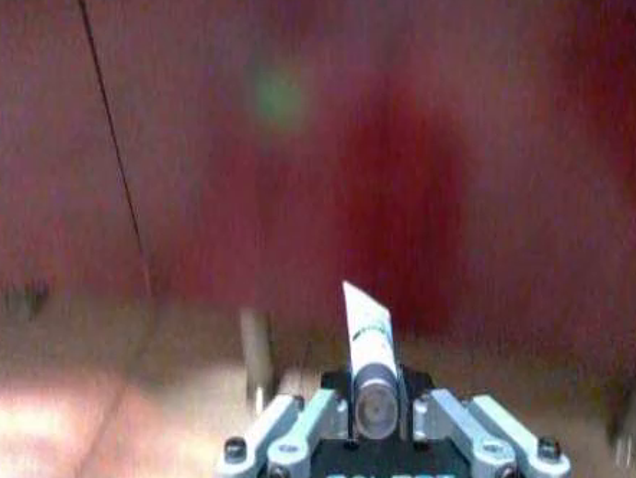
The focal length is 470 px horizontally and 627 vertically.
I want to know how far the spot at (623,167) is from the camera. [inches] Return JSON.

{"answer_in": 19}

Can you tell how far the spot at (205,435) is from the camera, in inches? Return JSON.

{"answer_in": 31}

Find the distance between the spot at (461,192) and the camera. [inches] Return JSON.

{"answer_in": 21}

How far is the spot at (445,262) from where the picture was taken, in inches? Return JSON.

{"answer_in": 23}

